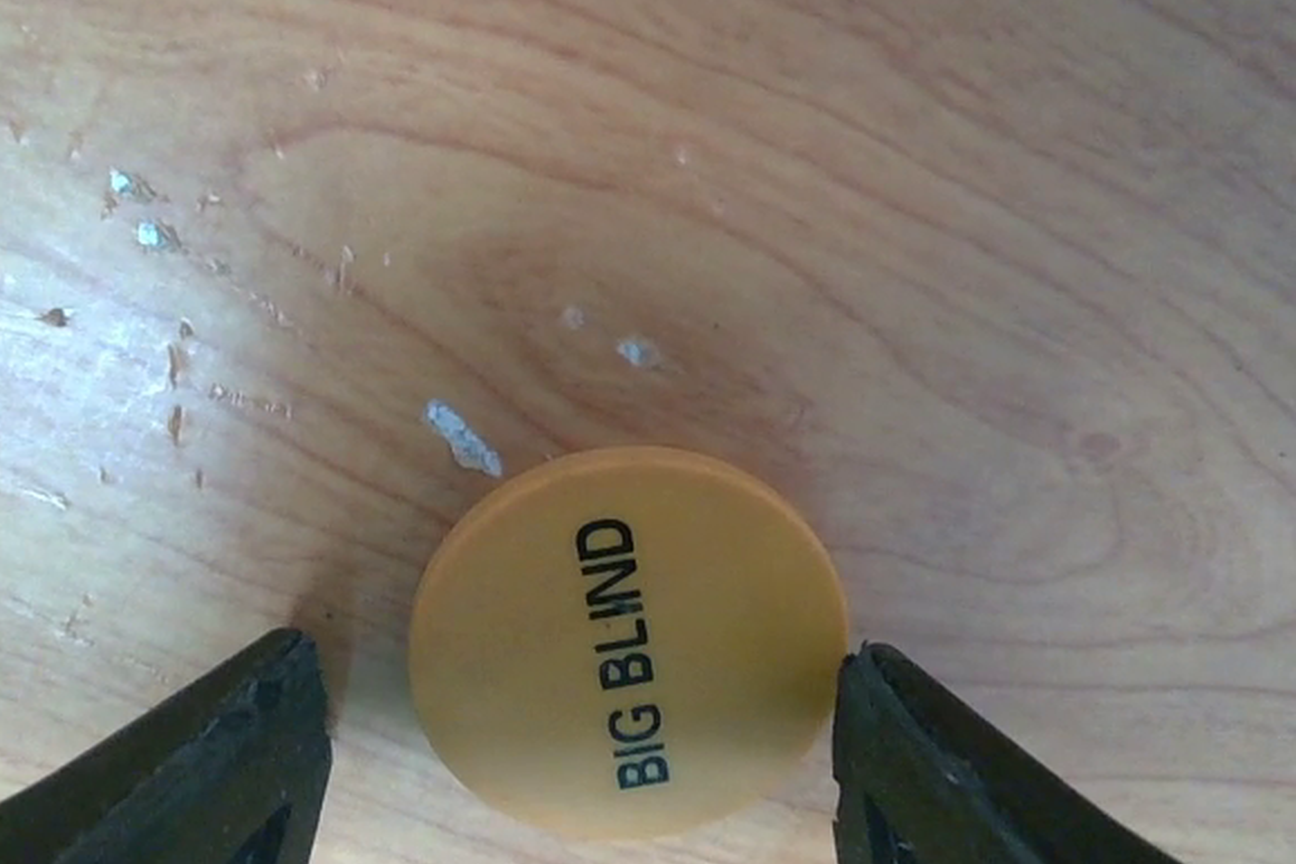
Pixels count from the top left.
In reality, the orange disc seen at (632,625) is 2 inches wide.
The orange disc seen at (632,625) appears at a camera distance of 4 inches.
